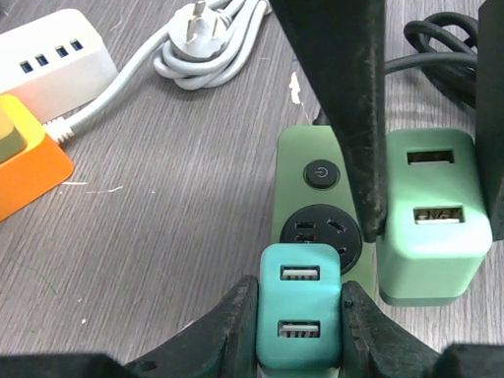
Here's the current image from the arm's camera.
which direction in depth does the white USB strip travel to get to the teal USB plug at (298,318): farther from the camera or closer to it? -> Closer.
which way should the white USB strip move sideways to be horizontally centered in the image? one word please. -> Right.
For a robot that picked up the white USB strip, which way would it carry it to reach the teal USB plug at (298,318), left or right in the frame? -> Right.
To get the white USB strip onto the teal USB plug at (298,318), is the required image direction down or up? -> Down.
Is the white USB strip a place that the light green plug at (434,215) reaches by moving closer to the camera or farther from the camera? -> Farther.
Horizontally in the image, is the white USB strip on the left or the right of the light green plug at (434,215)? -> Left.
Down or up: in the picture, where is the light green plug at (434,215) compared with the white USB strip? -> Down.
